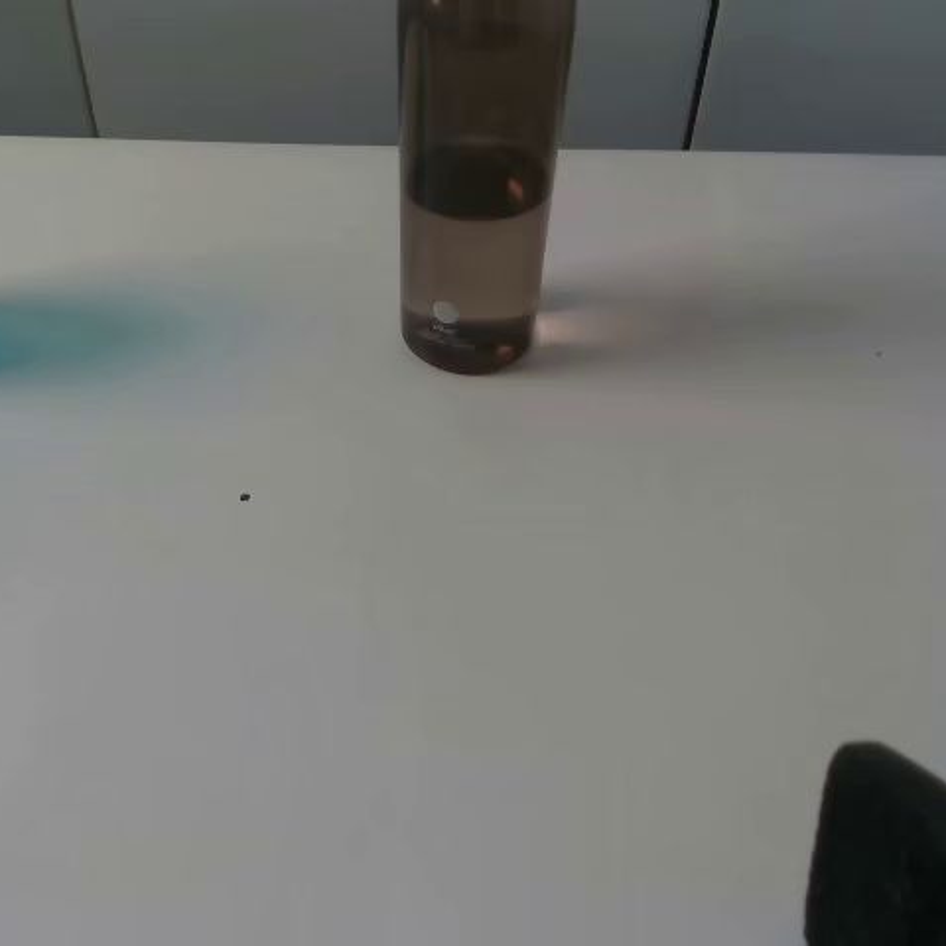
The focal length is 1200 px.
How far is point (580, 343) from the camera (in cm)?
55.8
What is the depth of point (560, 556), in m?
0.468
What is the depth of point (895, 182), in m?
0.638
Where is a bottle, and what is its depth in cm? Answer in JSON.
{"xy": [481, 219], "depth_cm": 47.8}
